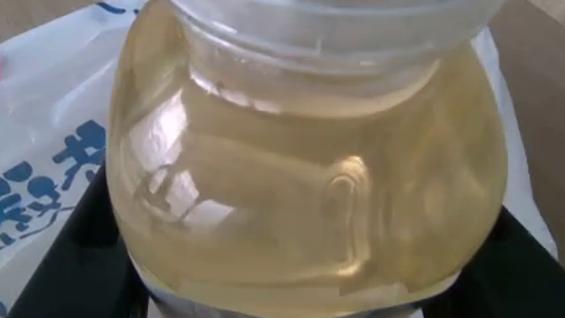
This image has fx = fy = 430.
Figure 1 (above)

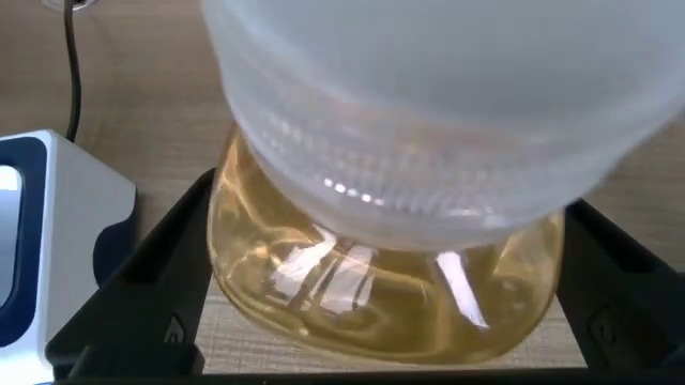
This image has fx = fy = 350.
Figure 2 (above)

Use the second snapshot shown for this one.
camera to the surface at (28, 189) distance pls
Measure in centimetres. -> 15.2 centimeters
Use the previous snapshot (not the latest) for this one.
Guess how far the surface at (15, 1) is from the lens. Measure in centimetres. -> 28.6 centimeters
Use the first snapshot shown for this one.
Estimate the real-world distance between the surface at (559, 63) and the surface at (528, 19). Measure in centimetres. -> 4.4 centimeters
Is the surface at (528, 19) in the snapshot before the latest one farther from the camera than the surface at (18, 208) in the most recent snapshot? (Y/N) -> Y
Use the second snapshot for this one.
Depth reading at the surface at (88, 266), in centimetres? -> 15.7 centimeters
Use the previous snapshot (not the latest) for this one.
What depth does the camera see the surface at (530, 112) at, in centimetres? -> 29.9 centimeters
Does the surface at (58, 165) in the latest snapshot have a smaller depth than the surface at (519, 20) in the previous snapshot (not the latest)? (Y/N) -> Y
